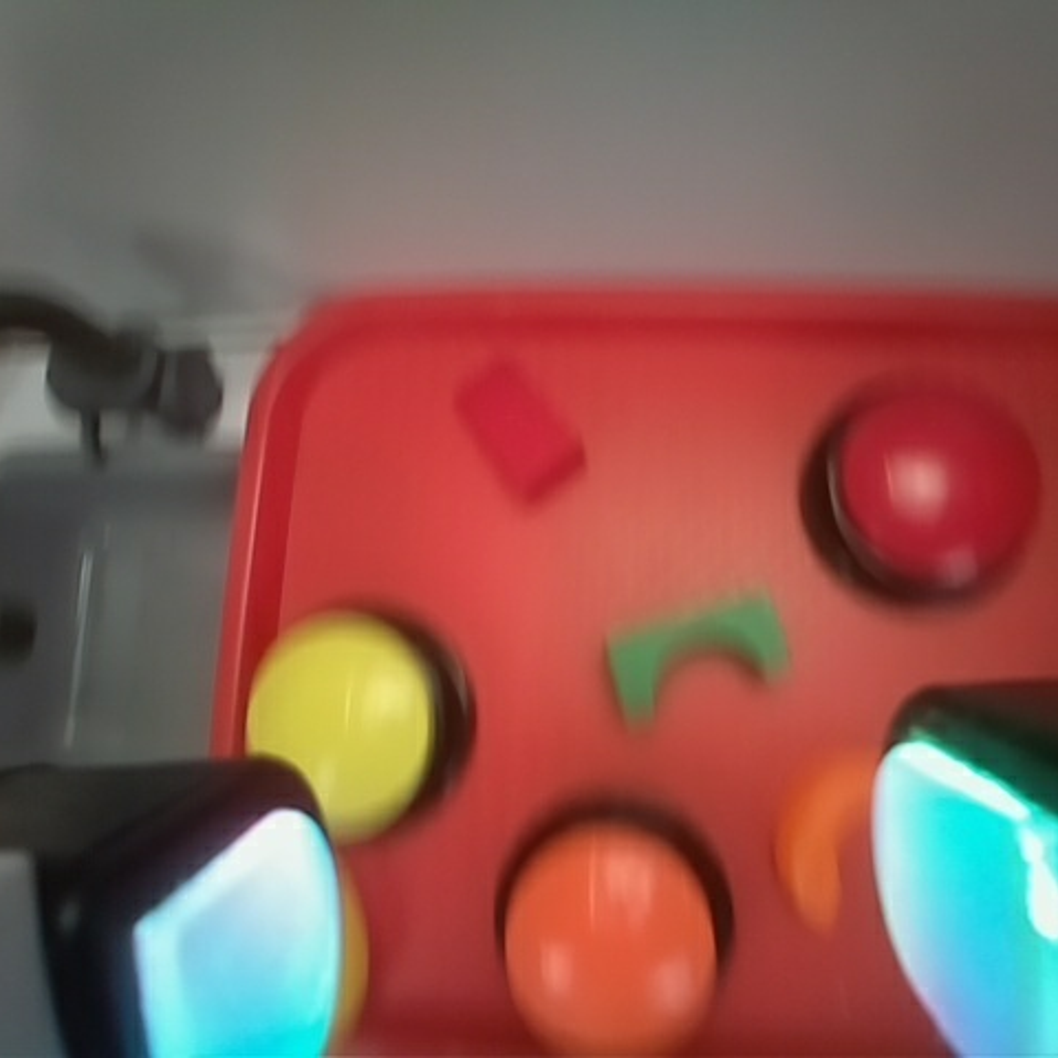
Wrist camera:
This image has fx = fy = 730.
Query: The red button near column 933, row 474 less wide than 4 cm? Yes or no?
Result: No.
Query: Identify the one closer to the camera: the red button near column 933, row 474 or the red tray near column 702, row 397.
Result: red button
